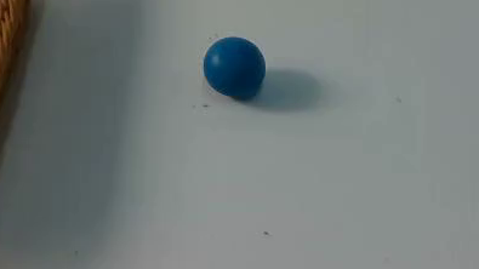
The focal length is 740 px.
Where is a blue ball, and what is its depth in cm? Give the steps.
Pixel: (234, 62)
Opposite edges: (205, 55), (264, 78)
Size in pixels = √((264 − 205)² + (78 − 55)²) = 63 px
Actual size ≈ 4.4 cm
Distance from the camera = focal length × actual size / size in pixels = 740 × 4.4 / 63 = 51.7 cm
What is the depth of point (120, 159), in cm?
50.2
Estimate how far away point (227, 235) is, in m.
0.455
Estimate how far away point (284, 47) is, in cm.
56.5
